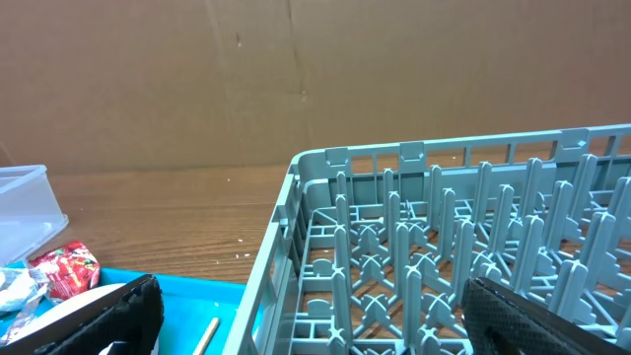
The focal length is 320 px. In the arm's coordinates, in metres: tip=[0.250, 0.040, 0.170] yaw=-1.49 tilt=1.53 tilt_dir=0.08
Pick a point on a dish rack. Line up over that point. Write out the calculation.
Dish rack: at (367, 233)
Going straight down, the gripper lands: below the picture
Gap right in the picture ≈ 0.044 m
Gap up in the picture ≈ 0.231 m
Picture right, in the arm's axes = (cos(yaw), sin(yaw)) = (cos(-1.49), sin(-1.49)) = (0.081, -0.997)
Picture up, in the arm's axes = (-sin(yaw), cos(yaw)) = (0.997, 0.081)
Move = gap right * picture right + gap up * picture up = 0.044 * (0.081, -0.997) + 0.231 * (0.997, 0.081) = (0.234, -0.025) m
Target = tip + move = (0.250, 0.040) + (0.234, -0.025) = (0.484, 0.015) m
Distance to move = sqrt(0.234^2 + (-0.025)^2) = 0.235 m
Lined up before moving (within 0.02 m)? 0.235 >= 0.02, so no
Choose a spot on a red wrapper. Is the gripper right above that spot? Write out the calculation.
Red wrapper: at (69, 265)
Going straight down, the gripper lands: below the picture
Gap right in the picture ≈ -0.312 m
Gap up in the picture ≈ 0.220 m
Picture right, in the arm's axes = (cos(yaw), sin(yaw)) = (cos(-1.49), sin(-1.49)) = (0.081, -0.997)
Picture up, in the arm's axes = (-sin(yaw), cos(yaw)) = (0.997, 0.081)
Move = gap right * picture right + gap up * picture up = -0.312 * (0.081, -0.997) + 0.220 * (0.997, 0.081) = (0.194, 0.329) m
Target = tip + move = (0.250, 0.040) + (0.194, 0.329) = (0.444, 0.369) m
Distance to move = sqrt(0.194^2 + 0.329^2) = 0.382 m
Lined up (within 0.02 m)? 0.382 >= 0.02, so no
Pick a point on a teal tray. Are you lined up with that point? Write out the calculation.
Teal tray: at (200, 300)
Going straight down, the gripper lands: below the picture
Gap right in the picture ≈ -0.143 m
Gap up in the picture ≈ 0.176 m
Picture right, in the arm's axes = (cos(yaw), sin(yaw)) = (cos(-1.49), sin(-1.49)) = (0.081, -0.997)
Picture up, in the arm's axes = (-sin(yaw), cos(yaw)) = (0.997, 0.081)
Move = gap right * picture right + gap up * picture up = -0.143 * (0.081, -0.997) + 0.176 * (0.997, 0.081) = (0.164, 0.157) m
Target = tip + move = (0.250, 0.040) + (0.164, 0.157) = (0.414, 0.197) m
Distance to move = sqrt(0.164^2 + 0.157^2) = 0.227 m
Lined up (within 0.02 m)? 0.227 >= 0.02, so no
